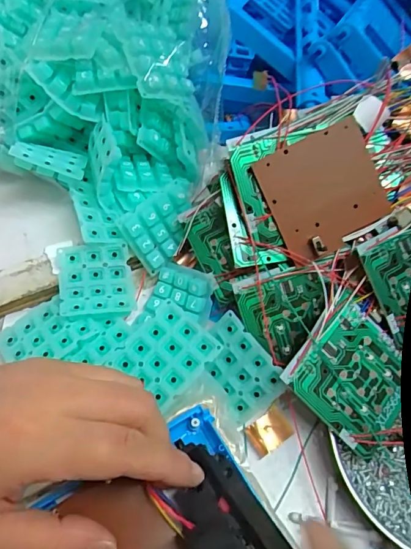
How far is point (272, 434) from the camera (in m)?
0.273
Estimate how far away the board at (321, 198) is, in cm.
27.7
